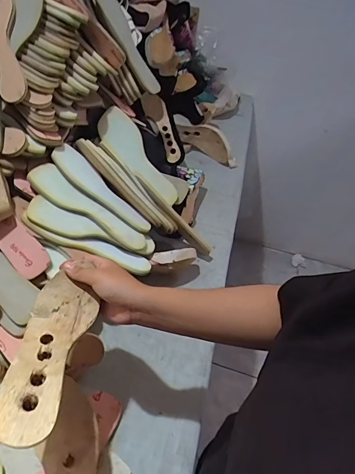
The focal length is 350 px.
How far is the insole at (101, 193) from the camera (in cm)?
67.9
